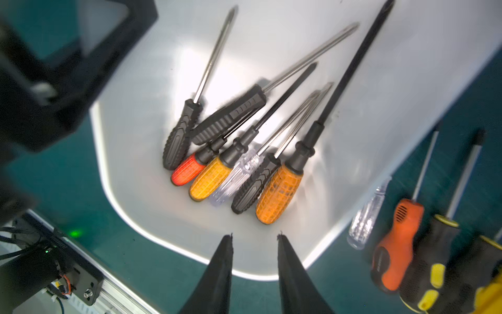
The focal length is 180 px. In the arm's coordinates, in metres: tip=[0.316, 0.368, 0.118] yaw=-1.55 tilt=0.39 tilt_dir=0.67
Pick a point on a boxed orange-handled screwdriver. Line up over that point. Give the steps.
Boxed orange-handled screwdriver: at (279, 193)
Going straight down, the gripper lands at: (273, 202)
Error right in the picture ≈ 0.005 m
Error up in the picture ≈ 0.008 m
Picture right, in the arm's axes = (cos(yaw), sin(yaw)) = (cos(-1.55), sin(-1.55)) = (0.021, -1.000)
Picture up, in the arm's axes = (-sin(yaw), cos(yaw)) = (1.000, 0.021)
Move = error right * picture right + error up * picture up = 0.005 * (0.021, -1.000) + 0.008 * (1.000, 0.021) = (0.008, -0.005) m
New position = tip + move = (0.316, 0.368) + (0.008, -0.005) = (0.324, 0.363) m
Distance to move = sqrt(0.008^2 + (-0.005)^2) = 0.009 m
Lined up already (within 0.02 m)? 0.009 < 0.02, so yes
